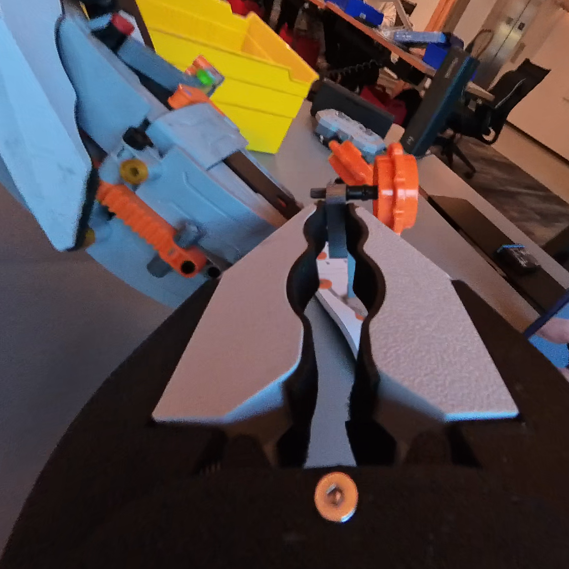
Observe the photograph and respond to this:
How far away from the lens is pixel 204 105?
0.494 feet

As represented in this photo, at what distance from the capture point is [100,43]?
136mm

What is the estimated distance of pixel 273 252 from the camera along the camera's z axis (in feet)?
0.35

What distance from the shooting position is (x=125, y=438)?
0.07 m

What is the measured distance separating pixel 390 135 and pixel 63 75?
0.63 metres

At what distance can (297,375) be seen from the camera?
0.246 ft

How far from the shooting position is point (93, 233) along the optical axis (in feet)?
0.47

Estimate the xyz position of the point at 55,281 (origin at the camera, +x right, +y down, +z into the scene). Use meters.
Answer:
(-0.123, -0.005, 0.229)

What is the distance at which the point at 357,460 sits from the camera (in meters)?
0.21

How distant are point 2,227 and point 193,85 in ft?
0.52

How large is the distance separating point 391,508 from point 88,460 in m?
0.05

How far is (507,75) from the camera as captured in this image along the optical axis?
8.329 feet

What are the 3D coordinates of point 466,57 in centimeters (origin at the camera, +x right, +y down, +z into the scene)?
(28.2, -35.2, 49.2)

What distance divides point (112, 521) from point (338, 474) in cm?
3.0

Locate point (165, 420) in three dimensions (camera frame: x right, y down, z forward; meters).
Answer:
(-0.019, 0.023, 0.071)

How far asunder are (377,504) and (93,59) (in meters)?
0.15

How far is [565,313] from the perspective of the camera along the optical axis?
11.19 inches
